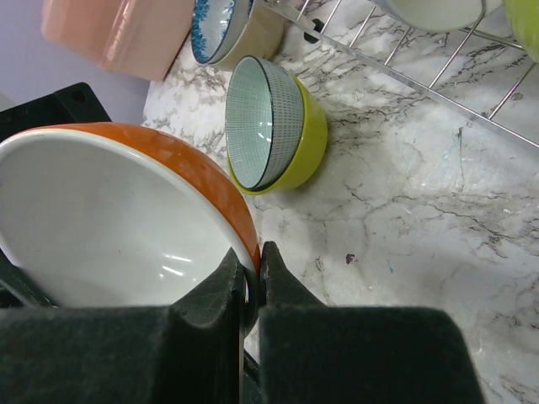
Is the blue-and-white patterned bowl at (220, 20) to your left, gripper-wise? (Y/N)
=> Y.
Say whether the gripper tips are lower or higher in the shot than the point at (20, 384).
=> Higher.
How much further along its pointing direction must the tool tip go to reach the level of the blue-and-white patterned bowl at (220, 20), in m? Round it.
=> 0.35 m.
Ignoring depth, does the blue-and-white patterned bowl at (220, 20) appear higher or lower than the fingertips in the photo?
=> Higher.
